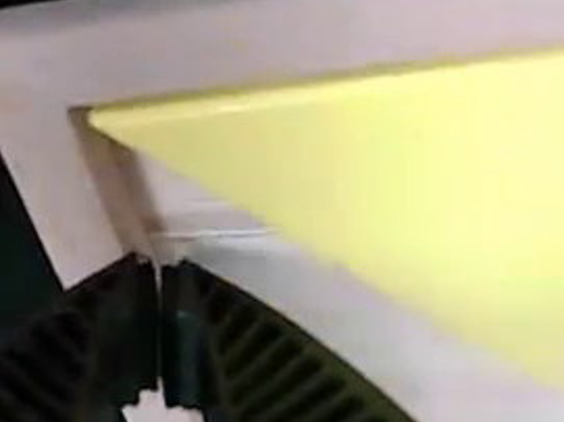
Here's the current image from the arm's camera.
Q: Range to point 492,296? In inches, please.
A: 5.1 in
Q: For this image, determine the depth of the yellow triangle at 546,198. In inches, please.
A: 4.6 in
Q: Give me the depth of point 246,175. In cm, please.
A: 12.0 cm
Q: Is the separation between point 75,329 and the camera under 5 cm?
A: no
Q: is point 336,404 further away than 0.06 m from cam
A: yes
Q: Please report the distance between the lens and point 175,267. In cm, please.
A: 12.8 cm
